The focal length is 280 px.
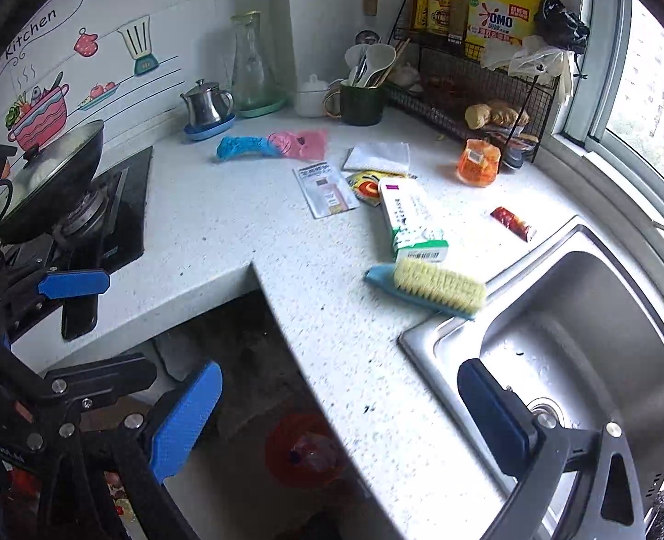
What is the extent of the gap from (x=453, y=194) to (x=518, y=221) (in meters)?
0.107

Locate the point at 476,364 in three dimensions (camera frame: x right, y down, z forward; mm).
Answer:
(55, 35, 93)

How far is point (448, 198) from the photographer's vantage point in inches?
14.67

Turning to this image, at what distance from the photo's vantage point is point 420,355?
0.765 feet

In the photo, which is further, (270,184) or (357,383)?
(270,184)

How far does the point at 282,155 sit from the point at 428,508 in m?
0.521

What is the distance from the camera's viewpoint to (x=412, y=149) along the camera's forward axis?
46.7 centimetres

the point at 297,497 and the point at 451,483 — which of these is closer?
the point at 451,483

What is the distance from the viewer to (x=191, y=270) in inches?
12.54

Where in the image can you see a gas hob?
(95,214)

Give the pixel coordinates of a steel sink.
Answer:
(582, 334)

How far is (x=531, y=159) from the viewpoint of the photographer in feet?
1.451

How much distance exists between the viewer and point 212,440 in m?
0.855

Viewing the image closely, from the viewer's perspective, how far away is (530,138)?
40.2 cm

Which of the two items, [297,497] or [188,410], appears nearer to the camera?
[188,410]

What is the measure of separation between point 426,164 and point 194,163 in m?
0.446

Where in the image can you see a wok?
[49, 173]

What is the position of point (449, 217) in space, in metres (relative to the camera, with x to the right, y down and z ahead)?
(0.157, -0.071, 0.349)

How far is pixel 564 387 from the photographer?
13.61 inches

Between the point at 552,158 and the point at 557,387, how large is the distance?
43.9 cm
